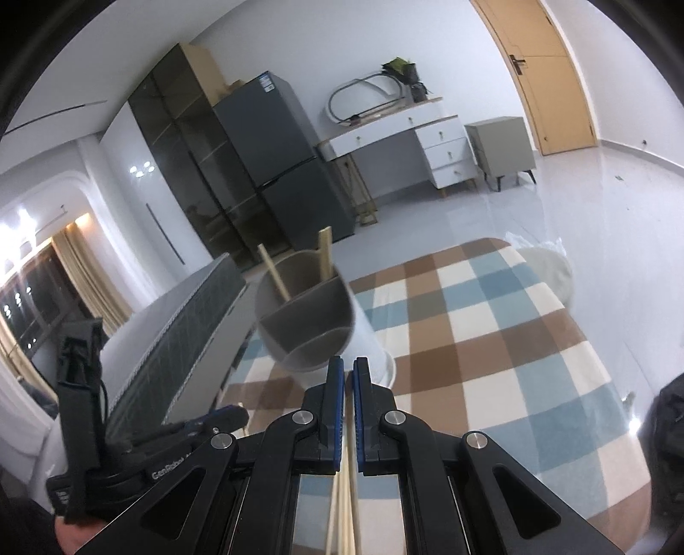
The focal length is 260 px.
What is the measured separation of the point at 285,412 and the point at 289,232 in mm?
1742

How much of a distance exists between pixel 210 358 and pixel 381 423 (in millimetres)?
992

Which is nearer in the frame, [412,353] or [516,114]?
[412,353]

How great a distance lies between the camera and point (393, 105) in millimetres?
1683

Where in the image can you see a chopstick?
(351, 482)

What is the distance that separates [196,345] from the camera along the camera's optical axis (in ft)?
2.823

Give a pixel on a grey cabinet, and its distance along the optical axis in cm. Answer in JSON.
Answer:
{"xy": [500, 144], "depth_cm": 125.5}

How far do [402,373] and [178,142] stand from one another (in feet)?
7.892

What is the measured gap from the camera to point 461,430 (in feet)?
0.736

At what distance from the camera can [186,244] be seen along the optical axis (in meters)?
2.163

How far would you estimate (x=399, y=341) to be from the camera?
1.217ft

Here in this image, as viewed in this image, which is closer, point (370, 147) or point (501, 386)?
point (501, 386)

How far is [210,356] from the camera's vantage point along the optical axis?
0.892 meters

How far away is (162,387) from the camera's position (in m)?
0.660

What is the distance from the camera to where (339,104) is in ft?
5.648

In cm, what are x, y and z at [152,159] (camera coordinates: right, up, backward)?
(-178.7, 125.2, -166.1)

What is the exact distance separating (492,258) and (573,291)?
282 millimetres

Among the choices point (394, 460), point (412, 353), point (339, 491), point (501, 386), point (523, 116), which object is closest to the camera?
point (394, 460)

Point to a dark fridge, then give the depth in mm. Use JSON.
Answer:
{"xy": [273, 170], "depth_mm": 1638}

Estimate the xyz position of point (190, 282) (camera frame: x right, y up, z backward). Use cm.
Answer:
(-77.5, 6.8, -112.5)
